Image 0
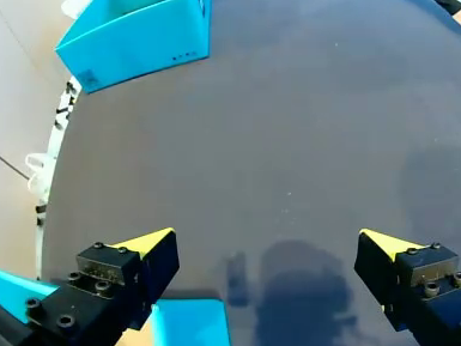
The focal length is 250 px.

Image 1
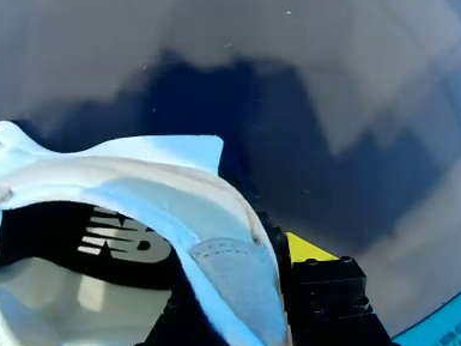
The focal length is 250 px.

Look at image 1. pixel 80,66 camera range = 5.5 inches
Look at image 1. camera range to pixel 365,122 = 6.6 inches
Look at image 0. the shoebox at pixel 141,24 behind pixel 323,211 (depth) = 3.3 inches
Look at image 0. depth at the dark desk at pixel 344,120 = 12.8 inches
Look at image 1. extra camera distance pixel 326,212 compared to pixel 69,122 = 1.2 inches
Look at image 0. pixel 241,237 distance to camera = 11.5 inches
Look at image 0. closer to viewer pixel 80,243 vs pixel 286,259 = Pixel 286,259
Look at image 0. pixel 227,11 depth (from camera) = 20.5 inches
